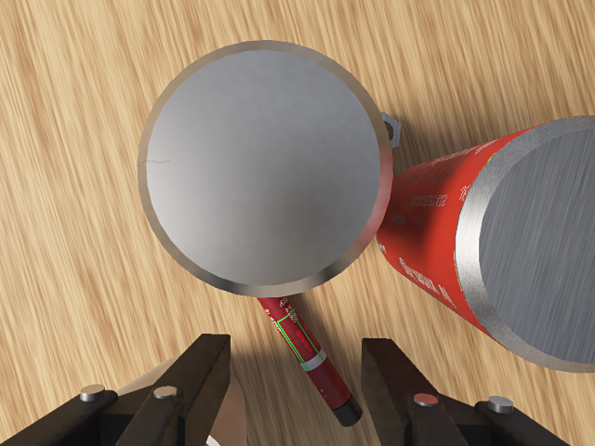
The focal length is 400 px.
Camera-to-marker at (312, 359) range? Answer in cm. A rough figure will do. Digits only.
21
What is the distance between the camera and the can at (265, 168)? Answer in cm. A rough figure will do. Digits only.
10
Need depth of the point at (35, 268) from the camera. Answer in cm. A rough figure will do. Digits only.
22
